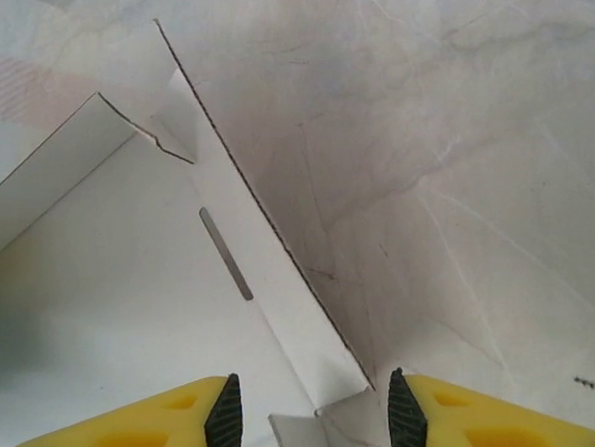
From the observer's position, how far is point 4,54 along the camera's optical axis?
1.648 ft

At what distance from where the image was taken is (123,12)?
301mm

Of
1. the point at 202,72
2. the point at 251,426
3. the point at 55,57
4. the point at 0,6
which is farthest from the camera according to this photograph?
the point at 0,6

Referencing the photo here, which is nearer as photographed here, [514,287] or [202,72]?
[514,287]

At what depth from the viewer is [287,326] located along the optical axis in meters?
0.17

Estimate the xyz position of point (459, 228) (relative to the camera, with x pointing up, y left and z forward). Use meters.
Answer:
(-0.001, -0.045, 0.134)

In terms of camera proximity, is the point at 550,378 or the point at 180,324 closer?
the point at 550,378

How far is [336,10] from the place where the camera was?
17.2 cm

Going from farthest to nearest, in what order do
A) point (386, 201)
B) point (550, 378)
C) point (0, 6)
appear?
point (0, 6)
point (386, 201)
point (550, 378)

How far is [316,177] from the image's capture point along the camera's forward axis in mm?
174

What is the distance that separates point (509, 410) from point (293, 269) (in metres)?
0.11

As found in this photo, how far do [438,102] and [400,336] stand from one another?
7.0cm

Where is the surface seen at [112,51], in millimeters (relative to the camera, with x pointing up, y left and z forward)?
(110, 118, 308)

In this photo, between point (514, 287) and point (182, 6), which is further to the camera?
point (182, 6)

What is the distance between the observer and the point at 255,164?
0.653ft

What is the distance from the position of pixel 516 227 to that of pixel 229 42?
153 millimetres

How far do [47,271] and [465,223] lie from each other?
17.6cm

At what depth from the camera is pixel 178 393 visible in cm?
8.1

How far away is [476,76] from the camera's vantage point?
133 mm

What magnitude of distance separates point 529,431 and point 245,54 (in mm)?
183

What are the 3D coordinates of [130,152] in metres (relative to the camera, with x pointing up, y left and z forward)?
(0.031, 0.073, 0.212)

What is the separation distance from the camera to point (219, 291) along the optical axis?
0.20 meters

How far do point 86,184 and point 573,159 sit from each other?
0.18 meters
